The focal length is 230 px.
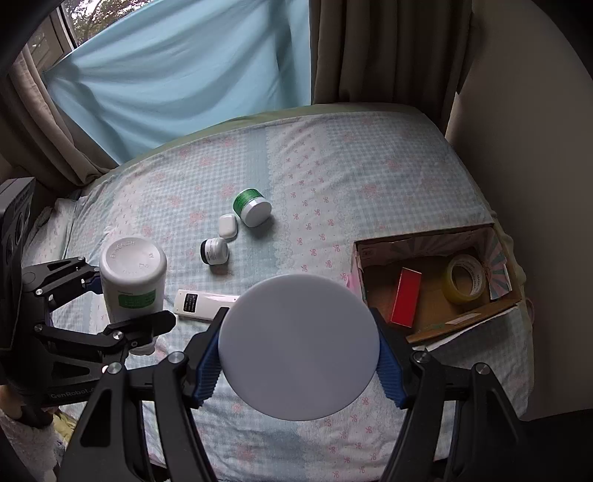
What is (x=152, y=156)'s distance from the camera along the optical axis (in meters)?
0.66

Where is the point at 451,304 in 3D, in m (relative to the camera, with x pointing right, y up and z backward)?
(0.307, -0.105, -0.367)

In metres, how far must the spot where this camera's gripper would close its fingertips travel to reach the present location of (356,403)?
0.32

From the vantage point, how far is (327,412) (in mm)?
81

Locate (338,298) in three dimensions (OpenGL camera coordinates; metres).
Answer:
(0.017, -0.019, -0.091)

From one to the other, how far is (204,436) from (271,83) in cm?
117.3

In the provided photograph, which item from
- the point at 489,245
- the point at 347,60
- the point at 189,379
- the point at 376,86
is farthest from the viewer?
the point at 376,86

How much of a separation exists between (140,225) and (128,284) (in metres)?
0.55

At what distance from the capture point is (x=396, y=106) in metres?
0.64

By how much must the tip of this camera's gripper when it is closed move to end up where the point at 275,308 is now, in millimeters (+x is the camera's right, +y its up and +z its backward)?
(-9, 14, 40)

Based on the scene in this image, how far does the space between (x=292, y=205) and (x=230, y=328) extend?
1.436 feet

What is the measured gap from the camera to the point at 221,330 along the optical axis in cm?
8.8

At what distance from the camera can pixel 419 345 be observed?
27.6 centimetres

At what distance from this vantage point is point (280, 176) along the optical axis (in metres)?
0.54

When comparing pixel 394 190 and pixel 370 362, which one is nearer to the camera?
pixel 370 362

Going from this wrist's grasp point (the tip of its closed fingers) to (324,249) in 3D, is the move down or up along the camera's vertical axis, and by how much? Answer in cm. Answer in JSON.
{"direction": "up", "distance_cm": 4.1}

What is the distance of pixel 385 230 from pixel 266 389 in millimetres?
432

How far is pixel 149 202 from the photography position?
0.57m

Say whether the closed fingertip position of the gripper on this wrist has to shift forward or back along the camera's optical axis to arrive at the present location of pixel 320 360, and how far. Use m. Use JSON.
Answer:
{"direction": "back", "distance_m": 0.044}

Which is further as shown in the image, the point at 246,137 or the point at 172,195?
the point at 246,137

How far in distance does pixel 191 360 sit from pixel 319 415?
5.9 centimetres

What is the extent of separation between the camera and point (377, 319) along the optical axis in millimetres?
99

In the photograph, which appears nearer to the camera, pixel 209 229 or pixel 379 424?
pixel 379 424

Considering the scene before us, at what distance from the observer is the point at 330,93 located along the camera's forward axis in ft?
2.23

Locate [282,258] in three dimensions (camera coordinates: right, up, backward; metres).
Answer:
(-0.029, -0.015, -0.459)

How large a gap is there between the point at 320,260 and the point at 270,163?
0.30 metres

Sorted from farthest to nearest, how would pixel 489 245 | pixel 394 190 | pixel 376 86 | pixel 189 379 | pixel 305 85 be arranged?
pixel 305 85 → pixel 376 86 → pixel 394 190 → pixel 489 245 → pixel 189 379
